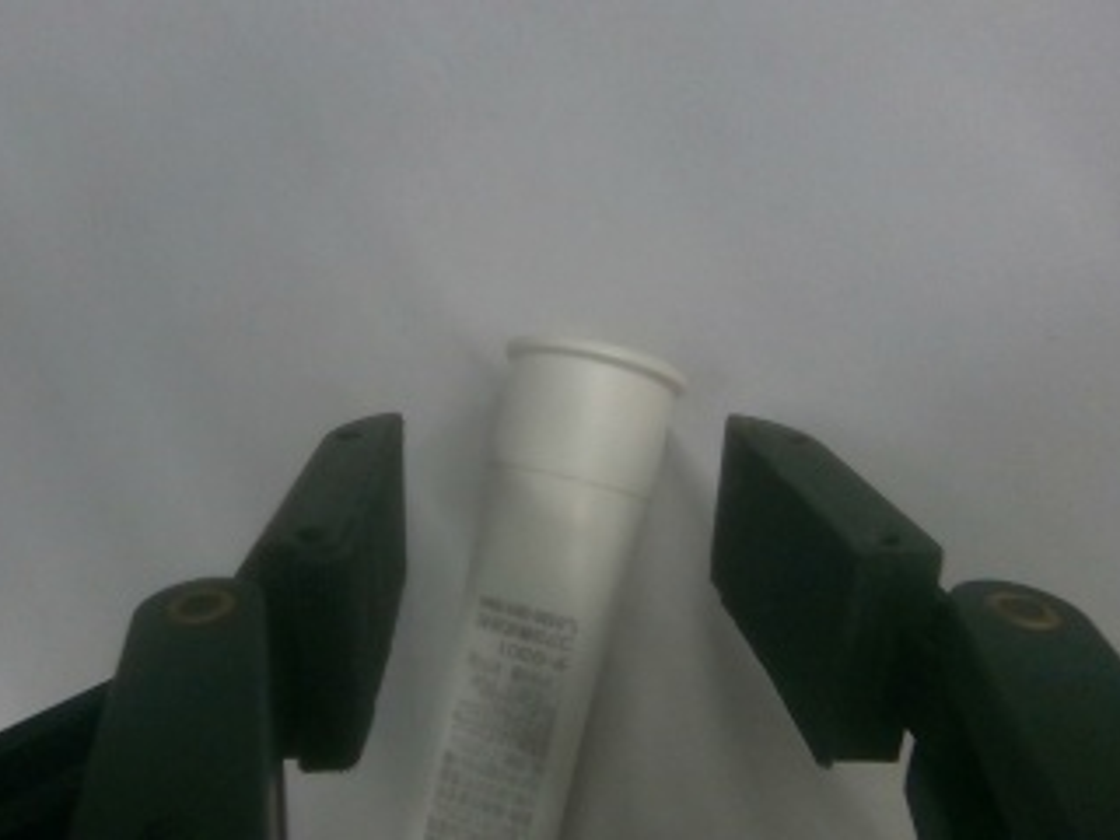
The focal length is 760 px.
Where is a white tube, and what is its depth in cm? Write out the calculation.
Location: (589, 393)
Opposite edges: (470, 582), (610, 611)
Size in the image = √((610 − 470)² + (611 − 582)²) = 143 px
Real size ≈ 1.9 cm
Depth = focal length × real size / size in the image = 760 × 1.9 / 143 = 10.1 cm
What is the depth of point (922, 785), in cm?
6.7
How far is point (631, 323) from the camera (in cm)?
12.5
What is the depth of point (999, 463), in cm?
11.3
